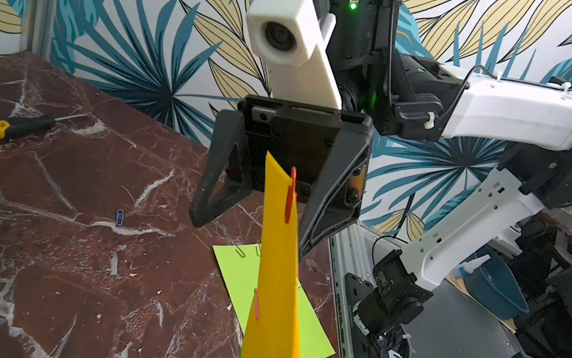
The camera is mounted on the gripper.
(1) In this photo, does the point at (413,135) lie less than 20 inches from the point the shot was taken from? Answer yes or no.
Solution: Yes.
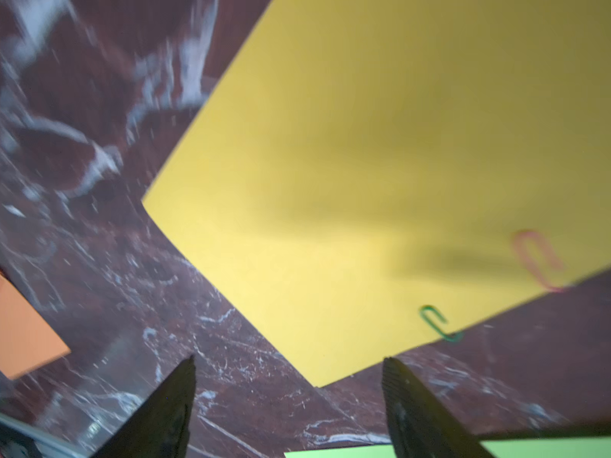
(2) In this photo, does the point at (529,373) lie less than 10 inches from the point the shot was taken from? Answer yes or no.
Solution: Yes.
